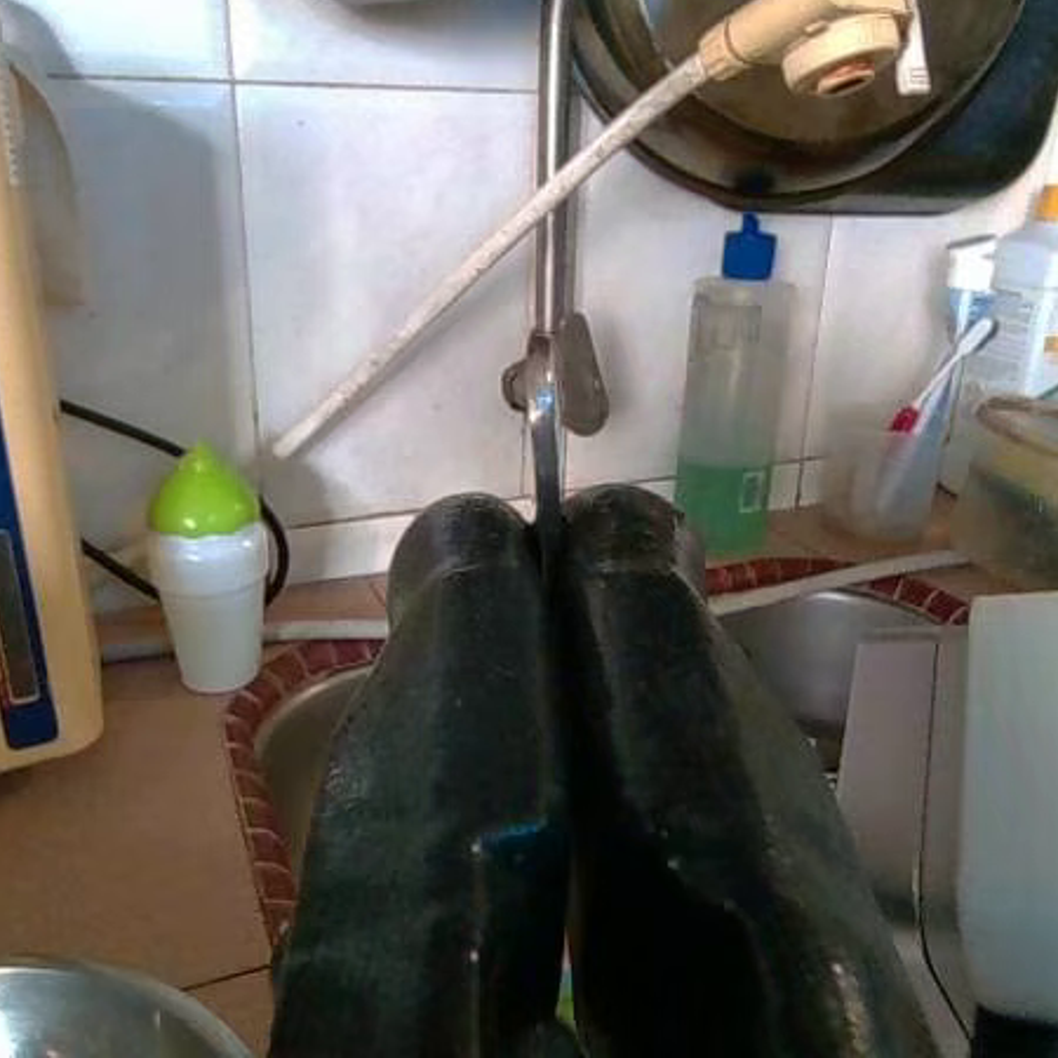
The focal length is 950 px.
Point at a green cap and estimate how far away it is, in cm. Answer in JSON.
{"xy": [208, 499], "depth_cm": 41.6}
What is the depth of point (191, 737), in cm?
41.2
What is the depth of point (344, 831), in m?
0.060
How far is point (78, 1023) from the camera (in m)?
0.244
